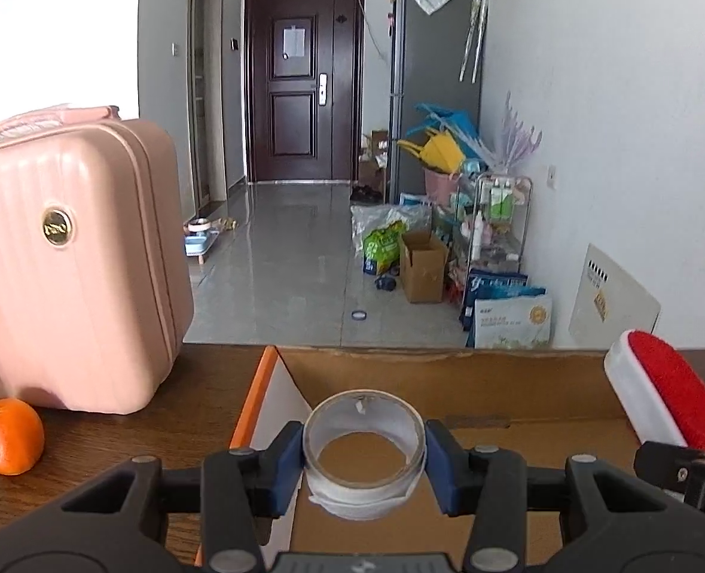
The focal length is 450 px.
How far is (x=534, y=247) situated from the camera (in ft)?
5.754

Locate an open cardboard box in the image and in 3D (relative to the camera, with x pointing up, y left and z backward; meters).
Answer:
(427, 377), at (-0.068, -0.056, -0.328)

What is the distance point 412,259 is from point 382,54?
2.850m

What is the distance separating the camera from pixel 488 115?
7.882 feet

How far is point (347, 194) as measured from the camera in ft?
13.394

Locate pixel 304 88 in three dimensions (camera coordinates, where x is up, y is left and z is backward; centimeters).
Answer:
(197.3, 48.1, -414.0)

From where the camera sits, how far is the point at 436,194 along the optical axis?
254.9 cm

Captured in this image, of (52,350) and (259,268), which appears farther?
(259,268)

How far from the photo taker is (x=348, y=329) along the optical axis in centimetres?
197.2

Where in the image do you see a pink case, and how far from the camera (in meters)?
(39,270), 0.266 meters

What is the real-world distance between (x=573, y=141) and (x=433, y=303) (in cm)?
105.1

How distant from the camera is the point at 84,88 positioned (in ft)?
6.809

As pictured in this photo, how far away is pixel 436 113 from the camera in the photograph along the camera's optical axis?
2.392 metres

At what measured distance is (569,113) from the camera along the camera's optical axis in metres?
1.401

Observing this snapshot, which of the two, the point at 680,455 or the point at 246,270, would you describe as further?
the point at 246,270

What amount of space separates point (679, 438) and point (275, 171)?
15.239 feet

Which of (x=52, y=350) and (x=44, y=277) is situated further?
(x=52, y=350)

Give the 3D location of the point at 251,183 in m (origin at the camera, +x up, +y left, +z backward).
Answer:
(1.092, 1.060, -4.550)

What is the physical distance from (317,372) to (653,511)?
27.9 centimetres
